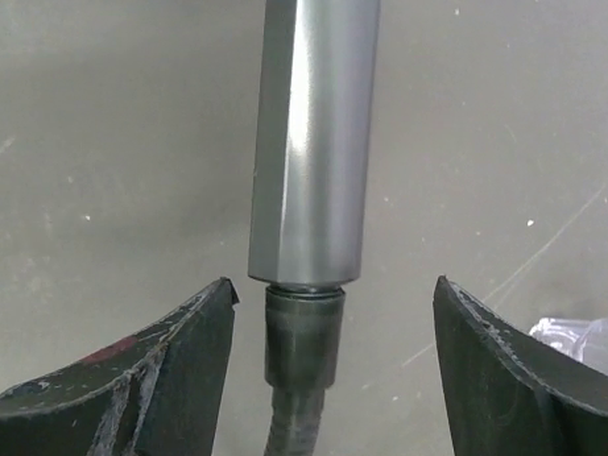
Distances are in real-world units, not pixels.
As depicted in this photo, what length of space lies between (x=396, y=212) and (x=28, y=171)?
0.710 ft

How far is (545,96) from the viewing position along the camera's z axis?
0.400 metres

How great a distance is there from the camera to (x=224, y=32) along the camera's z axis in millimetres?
309

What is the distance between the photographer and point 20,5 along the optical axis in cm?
27.3

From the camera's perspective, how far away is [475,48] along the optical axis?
375 millimetres

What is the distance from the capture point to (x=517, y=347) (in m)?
0.092

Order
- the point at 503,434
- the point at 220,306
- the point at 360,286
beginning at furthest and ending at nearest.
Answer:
1. the point at 360,286
2. the point at 220,306
3. the point at 503,434

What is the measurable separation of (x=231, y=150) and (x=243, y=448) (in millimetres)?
175

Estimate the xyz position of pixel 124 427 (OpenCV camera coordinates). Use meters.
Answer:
(-0.025, 0.028, 0.075)

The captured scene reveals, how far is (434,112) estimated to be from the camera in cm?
36.1

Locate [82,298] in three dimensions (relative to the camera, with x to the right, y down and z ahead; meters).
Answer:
(-0.115, 0.037, 0.280)

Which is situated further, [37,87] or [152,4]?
[152,4]

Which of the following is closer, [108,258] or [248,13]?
[108,258]

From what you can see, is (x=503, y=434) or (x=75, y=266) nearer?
(x=503, y=434)

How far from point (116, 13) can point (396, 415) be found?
29.8cm

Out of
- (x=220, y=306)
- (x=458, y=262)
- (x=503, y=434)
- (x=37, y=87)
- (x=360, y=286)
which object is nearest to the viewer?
(x=503, y=434)

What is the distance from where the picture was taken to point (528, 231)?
1.276ft

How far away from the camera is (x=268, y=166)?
0.440 ft

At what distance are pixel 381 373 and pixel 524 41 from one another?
0.279m

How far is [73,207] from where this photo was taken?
279mm

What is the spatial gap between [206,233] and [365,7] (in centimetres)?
19.5

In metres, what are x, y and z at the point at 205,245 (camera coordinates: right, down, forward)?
(-0.056, 0.010, 0.303)

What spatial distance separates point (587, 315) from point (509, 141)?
16.1 centimetres
